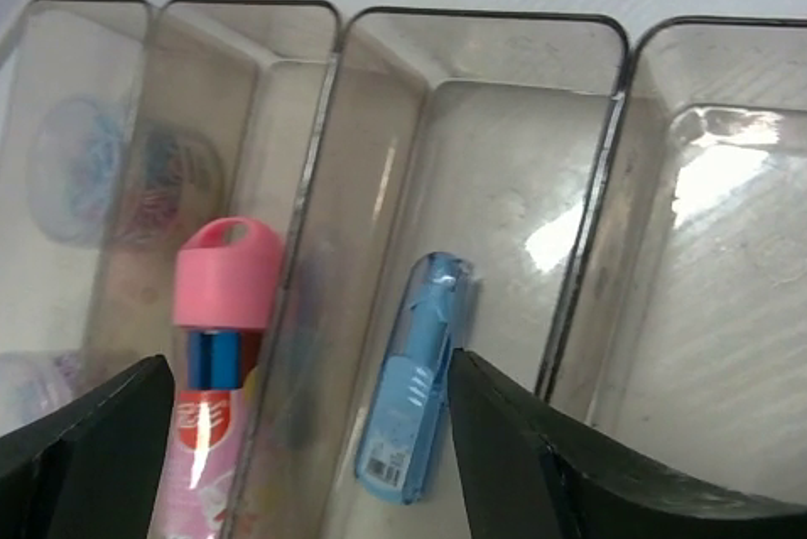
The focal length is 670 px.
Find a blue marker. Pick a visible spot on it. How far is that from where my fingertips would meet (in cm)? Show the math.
Where the fingertips would meet: pixel (309, 370), depth ≈ 14.9 cm
Blue marker: pixel (394, 457), depth ≈ 22.1 cm
Forward = object depth - fingertip depth = 22.1 - 14.9 = 7.2 cm
Right of the fingertips ≈ 2.6 cm
Down from the fingertips ≈ 3.8 cm
Total distance = sqrt(forward^2 + right^2 + down^2) = sqrt(7.2^2 + 2.6^2 + 3.8^2) = 8.5 cm
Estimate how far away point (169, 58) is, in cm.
23.7
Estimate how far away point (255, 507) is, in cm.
21.3
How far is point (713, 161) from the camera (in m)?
0.19
